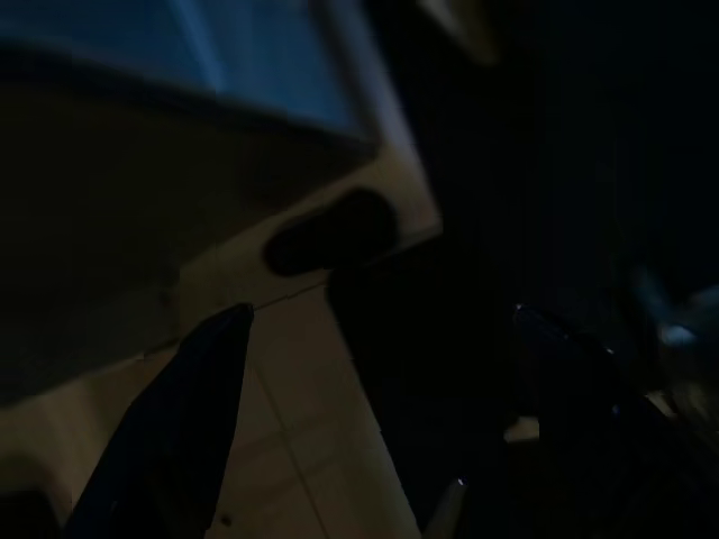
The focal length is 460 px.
- distance camera to the spot at pixel <372, 142>: 59 cm
- the spot at pixel <335, 370> depth estimate: 70 cm
- the spot at pixel <442, 180> camera range: 59 cm
